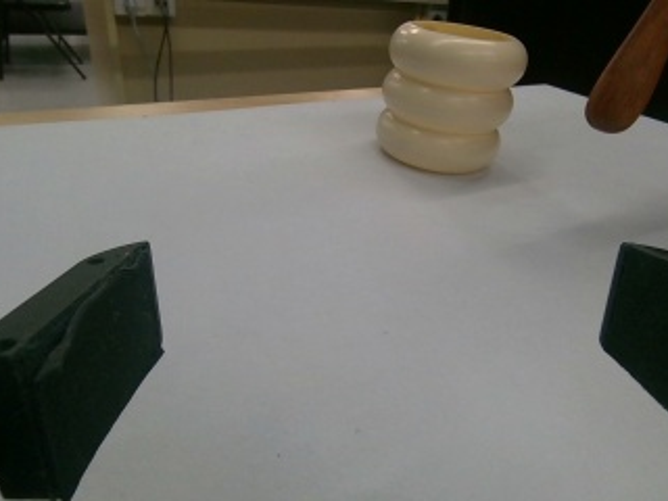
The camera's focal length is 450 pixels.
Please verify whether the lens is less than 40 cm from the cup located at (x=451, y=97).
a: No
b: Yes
b
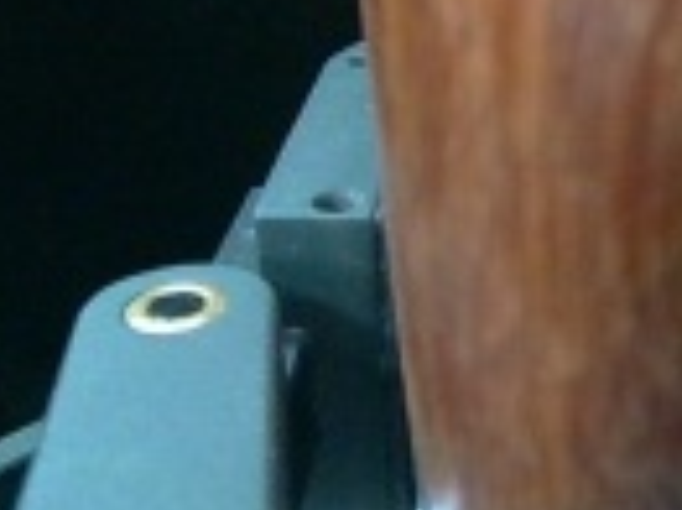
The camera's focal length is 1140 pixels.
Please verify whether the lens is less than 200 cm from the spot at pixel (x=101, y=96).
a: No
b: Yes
b
